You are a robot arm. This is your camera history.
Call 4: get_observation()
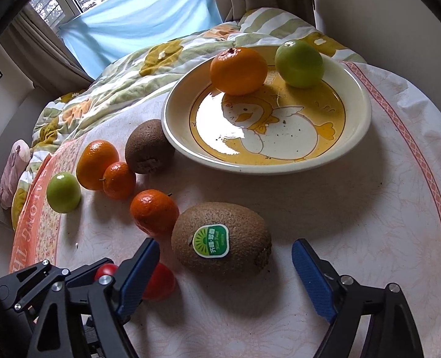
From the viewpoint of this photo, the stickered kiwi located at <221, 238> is nine centimetres away.
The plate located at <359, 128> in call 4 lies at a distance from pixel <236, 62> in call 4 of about twelve centimetres.
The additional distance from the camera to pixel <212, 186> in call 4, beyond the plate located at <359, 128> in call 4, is five centimetres.
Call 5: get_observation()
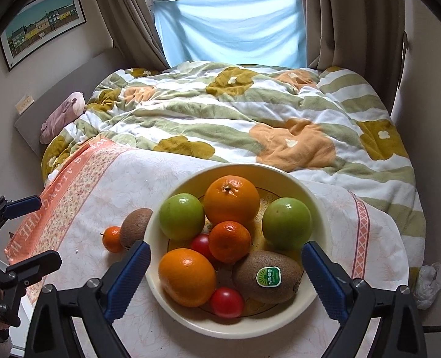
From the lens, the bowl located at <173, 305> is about fifteen centimetres away.
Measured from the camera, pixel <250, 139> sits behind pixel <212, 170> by thirty-three centimetres.
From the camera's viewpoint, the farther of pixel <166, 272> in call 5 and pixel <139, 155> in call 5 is pixel <139, 155> in call 5.
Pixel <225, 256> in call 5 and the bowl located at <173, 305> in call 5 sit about seven centimetres from each other.
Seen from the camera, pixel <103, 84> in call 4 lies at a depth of ninety-one centimetres.
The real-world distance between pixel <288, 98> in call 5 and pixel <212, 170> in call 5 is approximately fifty-five centimetres.
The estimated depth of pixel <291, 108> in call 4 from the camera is seventeen centimetres.
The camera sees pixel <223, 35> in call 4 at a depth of seventy-five centimetres.
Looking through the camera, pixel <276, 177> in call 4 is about fourteen centimetres away.
